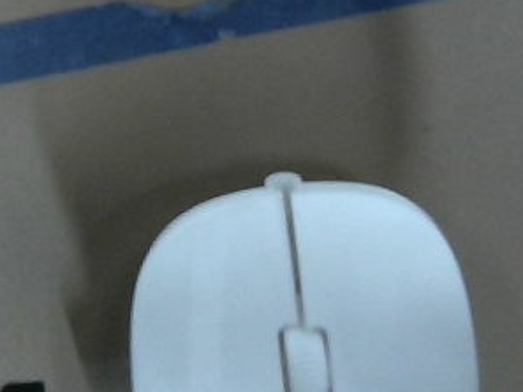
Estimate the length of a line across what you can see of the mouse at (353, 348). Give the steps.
True size ~ 5.6 cm
Opposite edges: (131, 348), (474, 348)
Size in the image = 474 - 131 = 343 px
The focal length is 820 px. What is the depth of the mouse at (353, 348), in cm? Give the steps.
Distance from the camera = focal length * true size / size in the image = 820 * 5.6 / 343 = 13.4 cm
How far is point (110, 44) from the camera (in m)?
0.13
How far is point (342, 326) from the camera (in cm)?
13.0
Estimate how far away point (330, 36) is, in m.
0.14
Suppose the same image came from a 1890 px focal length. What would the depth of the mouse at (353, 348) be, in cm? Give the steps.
Distance from the camera = focal length * true size / size in the image = 1890 * 5.6 / 343 = 30.9 cm
